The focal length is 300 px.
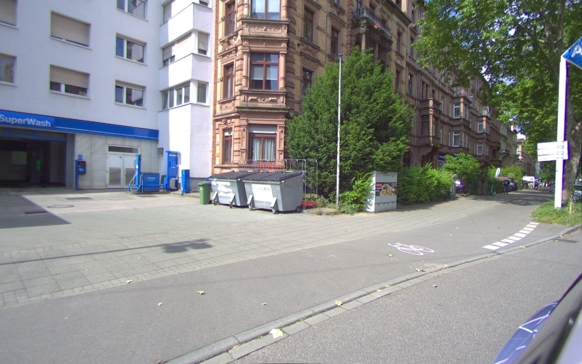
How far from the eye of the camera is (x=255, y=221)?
850cm

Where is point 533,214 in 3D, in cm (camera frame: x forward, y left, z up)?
(1262, -1032, -147)

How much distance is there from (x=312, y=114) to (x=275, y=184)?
3119 millimetres

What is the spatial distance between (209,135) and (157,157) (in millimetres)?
5057

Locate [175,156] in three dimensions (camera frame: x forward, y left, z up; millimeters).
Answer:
(18444, 6868, 1266)

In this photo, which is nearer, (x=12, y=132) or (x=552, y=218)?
(x=552, y=218)

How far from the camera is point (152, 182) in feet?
56.4

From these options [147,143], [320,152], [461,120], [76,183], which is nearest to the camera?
[320,152]

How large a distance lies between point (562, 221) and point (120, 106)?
2268 cm

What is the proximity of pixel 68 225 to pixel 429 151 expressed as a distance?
31.4 meters

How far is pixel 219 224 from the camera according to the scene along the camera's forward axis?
7.66 meters

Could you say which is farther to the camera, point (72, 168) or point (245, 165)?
point (72, 168)

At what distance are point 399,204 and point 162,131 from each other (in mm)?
15363

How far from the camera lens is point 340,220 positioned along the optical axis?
30.6ft

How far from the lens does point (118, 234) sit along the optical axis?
627 centimetres

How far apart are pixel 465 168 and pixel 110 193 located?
1164 inches

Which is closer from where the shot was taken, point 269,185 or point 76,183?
point 269,185

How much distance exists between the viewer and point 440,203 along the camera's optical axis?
1639cm

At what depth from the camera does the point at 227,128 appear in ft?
58.3

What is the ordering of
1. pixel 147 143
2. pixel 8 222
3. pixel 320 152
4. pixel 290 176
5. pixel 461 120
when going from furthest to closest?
pixel 461 120, pixel 147 143, pixel 320 152, pixel 290 176, pixel 8 222

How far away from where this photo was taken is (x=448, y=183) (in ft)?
62.2

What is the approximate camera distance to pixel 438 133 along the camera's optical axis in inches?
1288

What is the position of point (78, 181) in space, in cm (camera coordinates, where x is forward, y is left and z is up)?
(1749, 1210, -14)
